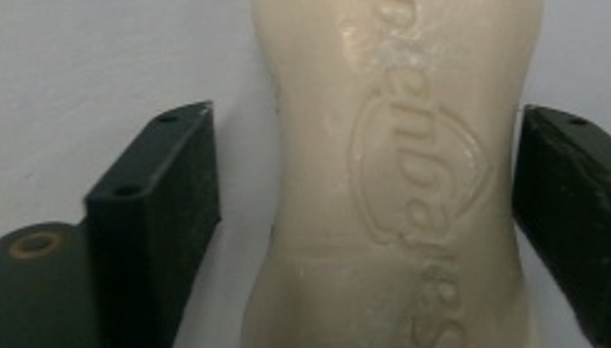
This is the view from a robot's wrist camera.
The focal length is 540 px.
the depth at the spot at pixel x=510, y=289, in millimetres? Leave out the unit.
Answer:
82
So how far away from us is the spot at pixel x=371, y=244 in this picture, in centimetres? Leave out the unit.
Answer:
7.9
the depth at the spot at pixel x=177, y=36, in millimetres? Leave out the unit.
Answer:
113
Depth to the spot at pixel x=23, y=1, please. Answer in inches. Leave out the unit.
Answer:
4.4
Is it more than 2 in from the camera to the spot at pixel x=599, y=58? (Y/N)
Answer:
Y
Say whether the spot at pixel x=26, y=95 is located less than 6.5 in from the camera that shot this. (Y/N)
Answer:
Y
